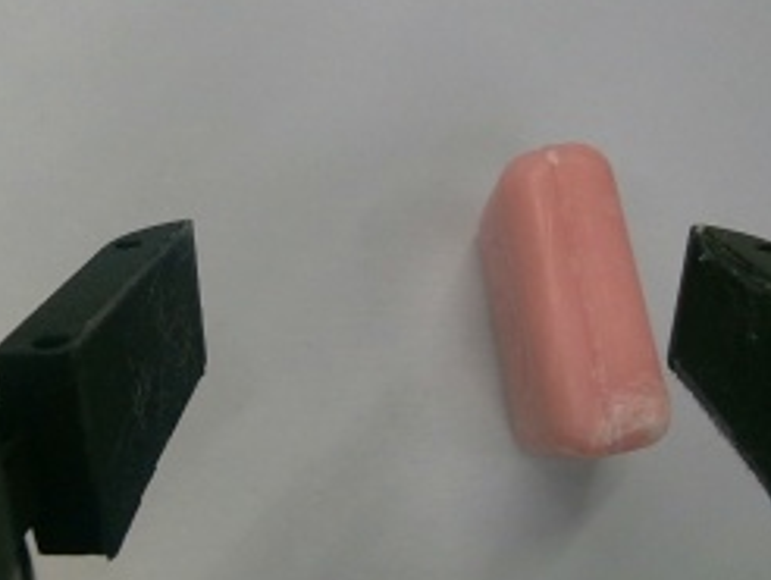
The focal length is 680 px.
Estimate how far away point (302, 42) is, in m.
0.238
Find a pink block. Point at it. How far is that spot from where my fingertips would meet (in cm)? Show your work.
Where the fingertips would meet: pixel (425, 253), depth ≈ 10.8 cm
Pink block: pixel (575, 321), depth ≈ 16.2 cm
Ahead = object depth - fingertip depth = 16.2 - 10.8 = 5.4 cm
Right of the fingertips ≈ 3.8 cm
Down from the fingertips ≈ 1.4 cm
Straight-line distance = √(ahead² + right² + down²) = √(5.4² + 3.8² + 1.4²) = 6.7 cm
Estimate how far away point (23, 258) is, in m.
0.216
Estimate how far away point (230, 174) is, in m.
0.225
